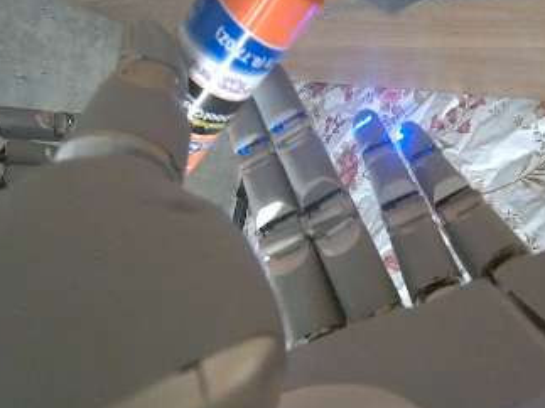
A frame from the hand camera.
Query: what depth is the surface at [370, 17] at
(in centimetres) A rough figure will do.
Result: 39 cm
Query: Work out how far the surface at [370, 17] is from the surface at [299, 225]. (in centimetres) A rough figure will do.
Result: 34 cm
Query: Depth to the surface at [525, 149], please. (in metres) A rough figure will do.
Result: 0.45 m
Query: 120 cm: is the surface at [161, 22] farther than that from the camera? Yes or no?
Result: No
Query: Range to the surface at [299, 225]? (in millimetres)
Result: 121 mm
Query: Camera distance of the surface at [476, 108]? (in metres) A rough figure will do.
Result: 0.51 m
